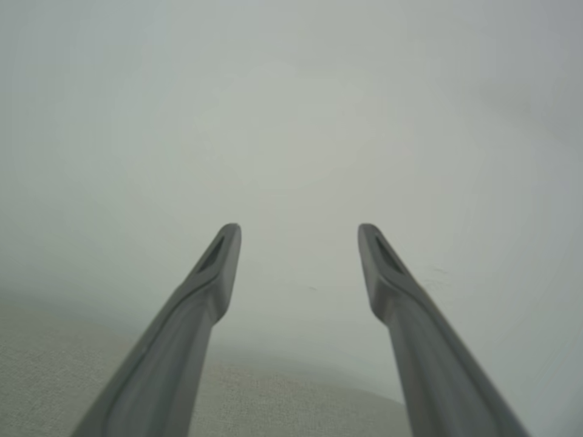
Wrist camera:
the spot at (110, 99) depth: 47.9 cm
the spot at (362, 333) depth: 55.6 cm
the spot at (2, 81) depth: 47.7 cm
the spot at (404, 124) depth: 47.6 cm
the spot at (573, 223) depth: 49.7 cm
